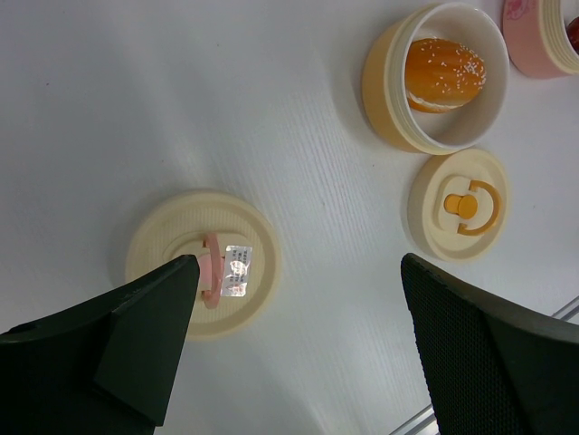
(1) how far apart the surface at 24,45 and the surface at 168,49
Solution: 84 mm.
(2) how far apart the surface at 298,276 and the surface at 558,202
Solution: 340 mm.
(3) how far apart the surface at 422,115 and the surface at 543,305
Solution: 309 mm.
(4) which one is more distant the surface at 24,45 or the surface at 543,305
Solution: The surface at 543,305.
(5) How far is the surface at 558,202 from me, looking through this camera?
Solution: 418 mm.
(6) Between the surface at 168,49 and the surface at 411,302, which is further from where the shot was taken?
Solution: The surface at 168,49.
(7) distance camera the surface at 298,276
Solution: 306 mm.
